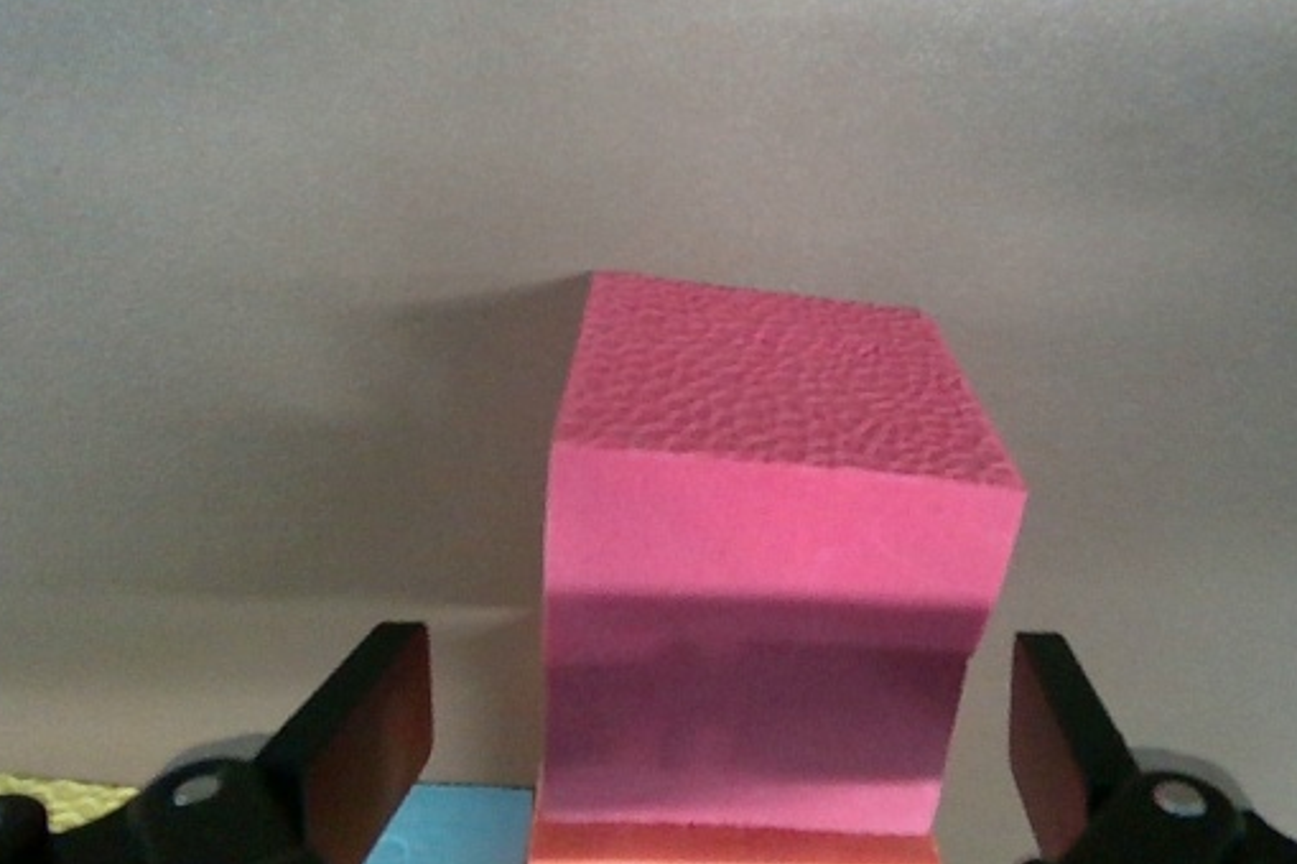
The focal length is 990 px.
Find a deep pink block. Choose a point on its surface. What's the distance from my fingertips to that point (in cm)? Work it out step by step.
Where the fingertips would meet: at (723, 682), depth ≈ 16.4 cm
Deep pink block: at (791, 495), depth ≈ 12.3 cm
Forward = object depth − fingertip depth = 12.3 − 16.4 = -4.1 cm
Right of the fingertips ≈ 1.1 cm
Down from the fingertips ≈ -3.9 cm
Distance = √(forward² + right² + down²) = √((-4.1)² + 1.1² + (-3.9)²) = 5.8 cm
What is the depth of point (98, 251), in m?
0.158
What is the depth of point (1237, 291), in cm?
18.0
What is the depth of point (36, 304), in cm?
16.0
